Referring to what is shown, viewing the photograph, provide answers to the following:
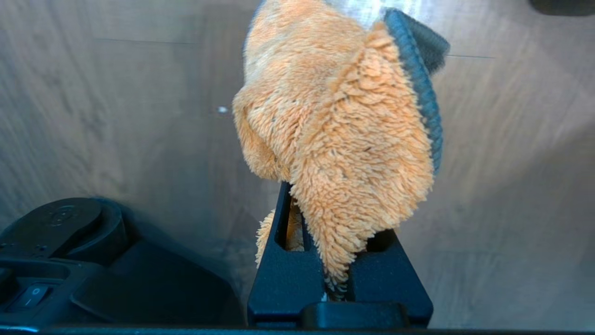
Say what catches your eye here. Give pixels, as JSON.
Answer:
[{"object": "fluffy orange cloth", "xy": [344, 116]}]

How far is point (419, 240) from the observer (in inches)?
19.69

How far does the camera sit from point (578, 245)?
1.612 ft

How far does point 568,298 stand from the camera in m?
0.541

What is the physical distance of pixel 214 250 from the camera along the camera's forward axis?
0.521 metres

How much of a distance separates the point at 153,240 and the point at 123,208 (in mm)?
74

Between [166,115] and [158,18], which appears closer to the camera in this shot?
[158,18]

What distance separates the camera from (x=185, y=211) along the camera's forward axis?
487mm

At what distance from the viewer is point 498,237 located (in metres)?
0.488

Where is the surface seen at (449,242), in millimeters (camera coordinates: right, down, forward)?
(253, 128, 498)

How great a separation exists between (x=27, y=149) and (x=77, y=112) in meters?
0.113

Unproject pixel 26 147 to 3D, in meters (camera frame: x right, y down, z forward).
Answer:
(-0.409, -0.027, 0.446)

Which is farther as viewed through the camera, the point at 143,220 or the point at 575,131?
the point at 143,220

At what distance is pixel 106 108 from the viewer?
416 millimetres

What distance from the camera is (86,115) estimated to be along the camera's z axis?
42.1 cm

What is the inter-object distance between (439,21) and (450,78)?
0.074 meters

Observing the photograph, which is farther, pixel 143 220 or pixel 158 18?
pixel 143 220

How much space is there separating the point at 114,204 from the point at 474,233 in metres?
0.584
